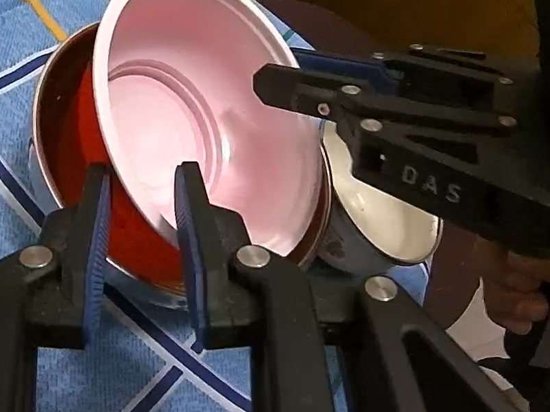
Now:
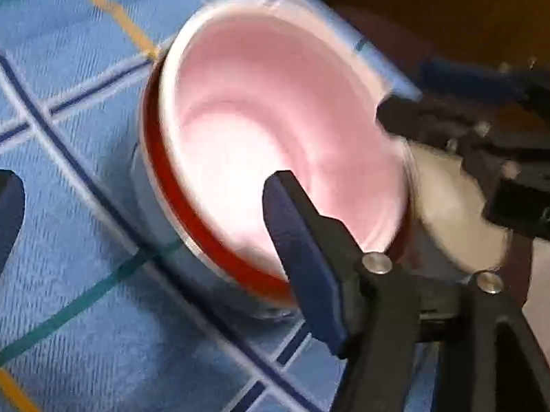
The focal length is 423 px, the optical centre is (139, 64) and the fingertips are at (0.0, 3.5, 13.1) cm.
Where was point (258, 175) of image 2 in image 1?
[173, 148]
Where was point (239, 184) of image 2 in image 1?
[154, 157]
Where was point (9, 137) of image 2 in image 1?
out of view
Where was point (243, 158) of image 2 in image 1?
[159, 129]
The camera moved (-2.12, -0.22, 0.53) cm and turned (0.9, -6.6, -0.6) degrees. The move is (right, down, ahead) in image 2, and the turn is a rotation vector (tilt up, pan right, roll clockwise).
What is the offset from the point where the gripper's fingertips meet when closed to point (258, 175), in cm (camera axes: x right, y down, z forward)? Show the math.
Match in image 1: (173, 148)
Lens distortion: too large to triangulate
Depth ≈ 19.4 cm
Right of the camera ≈ 5.7 cm
Down from the camera ≈ 5.4 cm
Offset = (right, down, depth) - fingertips = (5.7, 5.4, 19.4) - (0.0, 3.5, 13.1) = (5.7, 1.9, 6.3) cm
Is that point where the fingertips would close? no
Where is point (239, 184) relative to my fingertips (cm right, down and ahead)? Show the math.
Match in image 1: (154, 157)
Lens distortion: too large to triangulate
Depth ≈ 18.8 cm
Right of the camera ≈ 4.6 cm
Down from the camera ≈ 5.6 cm
Offset = (right, down, depth) - fingertips = (4.6, 5.6, 18.8) - (0.0, 3.5, 13.1) = (4.6, 2.1, 5.7) cm
Is that point where the fingertips would close? no
